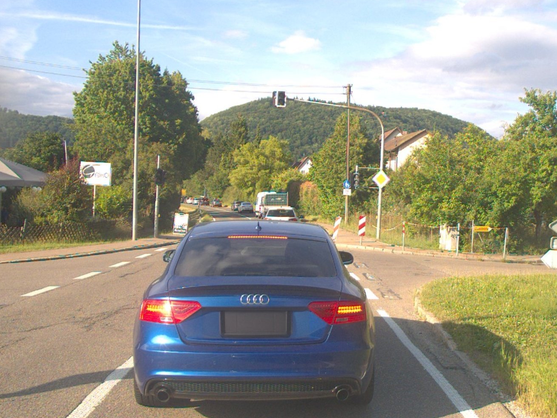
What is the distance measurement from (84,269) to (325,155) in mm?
37557

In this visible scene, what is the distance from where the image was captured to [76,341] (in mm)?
8182

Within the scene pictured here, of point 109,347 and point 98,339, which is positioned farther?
point 98,339

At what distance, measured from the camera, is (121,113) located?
69055mm

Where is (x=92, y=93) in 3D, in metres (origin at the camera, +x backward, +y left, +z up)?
(-69.42, 18.38, 10.91)

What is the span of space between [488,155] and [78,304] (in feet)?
70.0

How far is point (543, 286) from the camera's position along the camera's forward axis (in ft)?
45.0

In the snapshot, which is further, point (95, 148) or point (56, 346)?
point (95, 148)

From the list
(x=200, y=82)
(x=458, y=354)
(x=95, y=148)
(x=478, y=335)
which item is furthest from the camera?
(x=95, y=148)

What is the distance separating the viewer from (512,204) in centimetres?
2631

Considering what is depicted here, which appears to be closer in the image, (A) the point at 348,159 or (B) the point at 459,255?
(B) the point at 459,255

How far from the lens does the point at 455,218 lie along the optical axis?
1068 inches

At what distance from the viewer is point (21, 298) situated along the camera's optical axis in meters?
12.3

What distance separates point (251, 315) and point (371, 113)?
26933 millimetres

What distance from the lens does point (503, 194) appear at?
26.3 metres

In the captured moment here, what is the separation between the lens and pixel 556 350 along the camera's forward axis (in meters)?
7.30

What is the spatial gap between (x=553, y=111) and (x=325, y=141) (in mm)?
27630

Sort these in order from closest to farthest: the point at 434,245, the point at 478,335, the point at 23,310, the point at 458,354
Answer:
1. the point at 458,354
2. the point at 478,335
3. the point at 23,310
4. the point at 434,245

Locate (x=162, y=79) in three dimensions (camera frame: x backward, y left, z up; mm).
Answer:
(-72849, 12128, 12991)

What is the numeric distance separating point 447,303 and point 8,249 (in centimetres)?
1665

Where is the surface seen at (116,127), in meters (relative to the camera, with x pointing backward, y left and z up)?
(-68.93, 15.88, 7.65)

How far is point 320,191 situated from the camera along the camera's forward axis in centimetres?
5826

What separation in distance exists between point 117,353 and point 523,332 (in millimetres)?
4713
